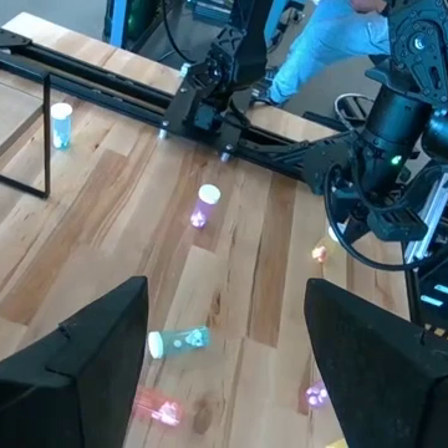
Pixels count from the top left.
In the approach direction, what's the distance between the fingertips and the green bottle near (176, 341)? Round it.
11 inches
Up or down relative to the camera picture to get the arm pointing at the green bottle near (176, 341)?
down
